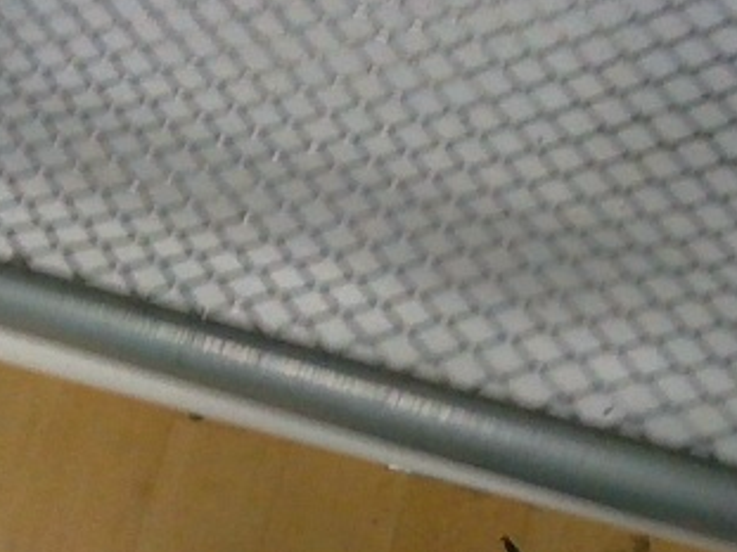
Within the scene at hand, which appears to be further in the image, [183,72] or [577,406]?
[183,72]

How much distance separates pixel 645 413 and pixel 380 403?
0.045 meters

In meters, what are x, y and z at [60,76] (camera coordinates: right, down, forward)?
(-0.060, -0.039, 0.189)

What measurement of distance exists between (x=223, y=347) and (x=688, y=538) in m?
0.087

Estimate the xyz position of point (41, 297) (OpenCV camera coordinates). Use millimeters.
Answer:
(-60, 4, 174)

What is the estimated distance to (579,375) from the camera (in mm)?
161

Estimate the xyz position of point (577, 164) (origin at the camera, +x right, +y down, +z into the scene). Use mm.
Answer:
(38, -20, 173)

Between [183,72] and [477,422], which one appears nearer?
[477,422]

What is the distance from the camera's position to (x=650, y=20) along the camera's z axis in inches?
7.06

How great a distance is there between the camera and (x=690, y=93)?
17.4cm

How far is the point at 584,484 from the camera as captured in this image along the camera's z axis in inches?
6.17

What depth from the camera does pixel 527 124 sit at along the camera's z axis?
0.577 feet

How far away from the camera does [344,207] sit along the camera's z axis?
175 millimetres

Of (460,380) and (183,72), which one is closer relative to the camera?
(460,380)

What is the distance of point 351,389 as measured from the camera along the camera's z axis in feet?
0.540

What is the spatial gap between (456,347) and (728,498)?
52 mm

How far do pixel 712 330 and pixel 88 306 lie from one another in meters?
0.111

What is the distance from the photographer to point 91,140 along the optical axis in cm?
18.4

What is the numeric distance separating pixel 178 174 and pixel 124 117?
0.017m

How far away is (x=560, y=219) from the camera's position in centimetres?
17.0
